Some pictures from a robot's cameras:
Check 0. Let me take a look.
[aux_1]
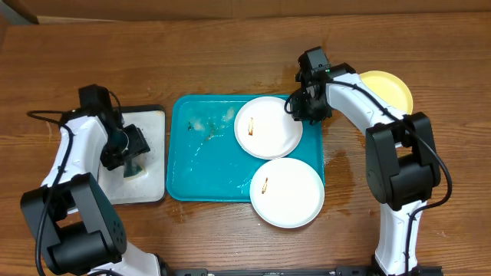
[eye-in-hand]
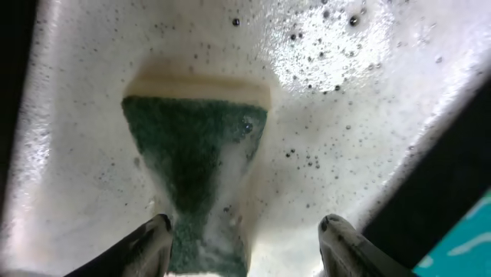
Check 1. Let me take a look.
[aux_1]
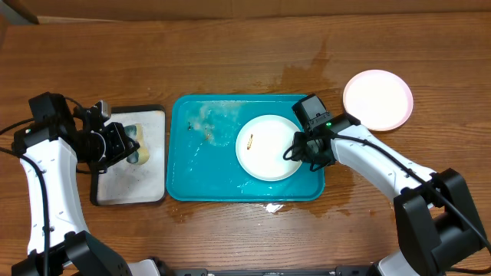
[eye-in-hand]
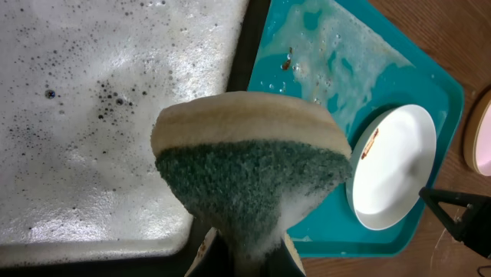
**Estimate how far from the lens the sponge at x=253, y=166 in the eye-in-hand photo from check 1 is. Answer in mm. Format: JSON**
{"value_mm": 69}

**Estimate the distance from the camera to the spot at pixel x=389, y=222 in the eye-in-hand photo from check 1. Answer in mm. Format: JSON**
{"value_mm": 394}

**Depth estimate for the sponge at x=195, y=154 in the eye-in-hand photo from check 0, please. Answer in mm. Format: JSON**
{"value_mm": 100}

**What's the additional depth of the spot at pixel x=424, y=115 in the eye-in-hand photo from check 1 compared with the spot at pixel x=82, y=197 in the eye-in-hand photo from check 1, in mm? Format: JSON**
{"value_mm": 186}

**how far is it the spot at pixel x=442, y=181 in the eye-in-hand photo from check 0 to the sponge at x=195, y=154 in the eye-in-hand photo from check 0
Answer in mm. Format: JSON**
{"value_mm": 107}

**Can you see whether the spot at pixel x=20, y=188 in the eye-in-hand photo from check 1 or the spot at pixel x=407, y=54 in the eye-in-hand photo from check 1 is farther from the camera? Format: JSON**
{"value": "spot at pixel x=407, y=54 in the eye-in-hand photo from check 1"}

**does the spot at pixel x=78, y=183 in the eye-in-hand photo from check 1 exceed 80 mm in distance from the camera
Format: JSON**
{"value": true}

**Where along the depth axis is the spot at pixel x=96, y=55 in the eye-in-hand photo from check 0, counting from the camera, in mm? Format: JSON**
{"value_mm": 100}

